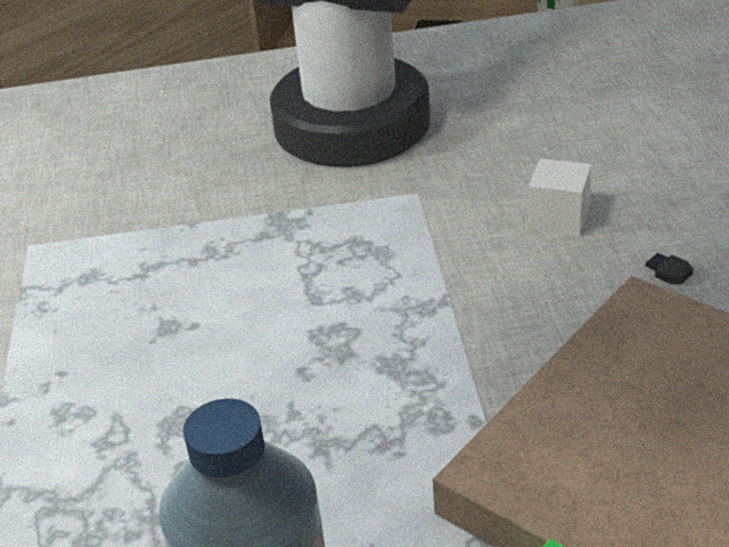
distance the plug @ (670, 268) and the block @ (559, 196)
3.4 in
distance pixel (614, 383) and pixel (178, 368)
10.1 in
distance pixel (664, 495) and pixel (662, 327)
4.9 in
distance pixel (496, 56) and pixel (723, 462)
19.7 in
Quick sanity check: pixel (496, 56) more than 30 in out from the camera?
yes
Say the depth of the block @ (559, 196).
29.5 in
